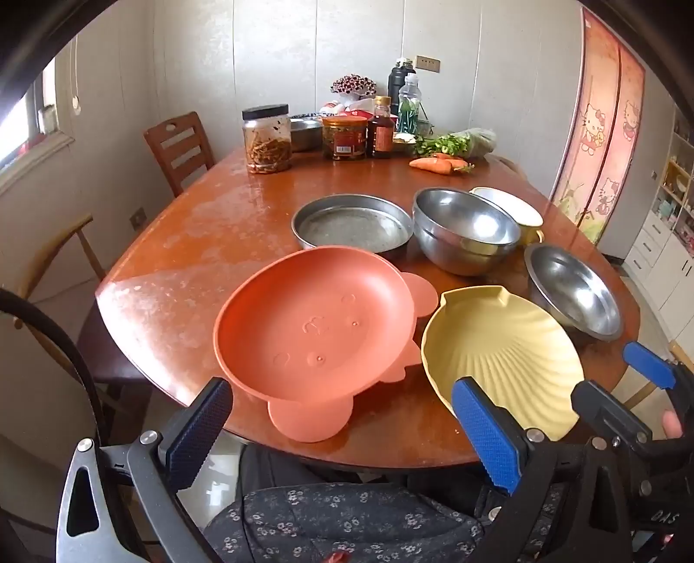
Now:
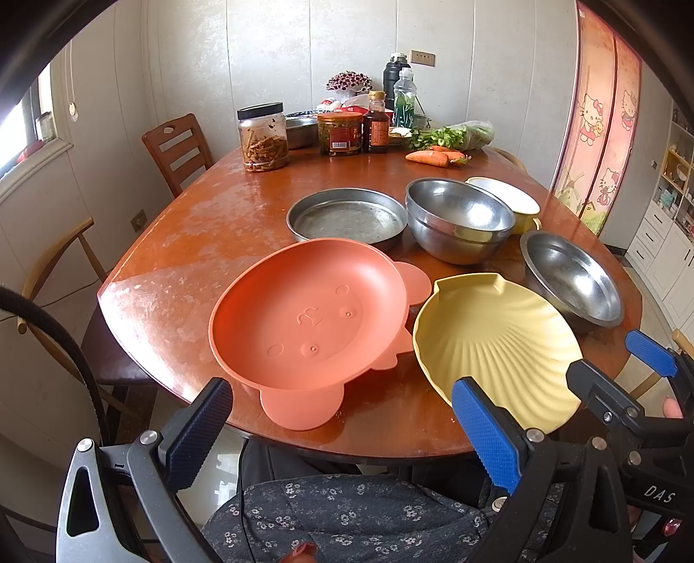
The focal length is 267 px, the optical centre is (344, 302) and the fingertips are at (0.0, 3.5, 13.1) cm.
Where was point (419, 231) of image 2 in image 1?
[425, 241]
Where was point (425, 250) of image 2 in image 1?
[431, 260]
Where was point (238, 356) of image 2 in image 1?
[244, 364]
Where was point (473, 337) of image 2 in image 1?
[478, 349]
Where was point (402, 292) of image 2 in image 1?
[409, 303]
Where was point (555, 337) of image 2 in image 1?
[556, 350]
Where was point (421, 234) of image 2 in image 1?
[427, 244]
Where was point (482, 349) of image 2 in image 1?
[486, 361]
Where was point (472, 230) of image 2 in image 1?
[478, 242]
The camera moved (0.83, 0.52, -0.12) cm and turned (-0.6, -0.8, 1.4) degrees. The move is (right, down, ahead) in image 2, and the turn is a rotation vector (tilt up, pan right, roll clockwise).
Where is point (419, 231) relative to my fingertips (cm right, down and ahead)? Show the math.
Same point in image 1: (425, 241)
Lens distortion: small
With the camera's turn undone = (425, 241) rotated by (0.6, 0.8, -1.4) degrees = (428, 236)
Parallax in x = 428 − 419 = 9 px, too small to triangulate
Depth by eye ≈ 23.4 cm
Right of the camera ≈ 6.9 cm
Down from the camera ≈ -6.6 cm
Offset = (right, down, depth) − fingertips = (6.9, -6.6, 23.4) − (0.0, 3.5, 13.1) = (6.9, -10.1, 10.3) cm
Would the fingertips close on that exact spot? no
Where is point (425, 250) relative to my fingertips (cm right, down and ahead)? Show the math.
Same point in image 1: (431, 260)
Lens distortion: small
With the camera's turn undone = (431, 260) rotated by (0.6, 0.8, -1.4) degrees = (434, 255)
Parallax in x = 434 − 425 = 9 px, too small to triangulate
Depth by eye ≈ 24.8 cm
Right of the camera ≈ 7.9 cm
Down from the camera ≈ -5.1 cm
Offset = (right, down, depth) − fingertips = (7.9, -5.1, 24.8) − (0.0, 3.5, 13.1) = (7.9, -8.6, 11.7) cm
Would the fingertips close on that exact spot? no
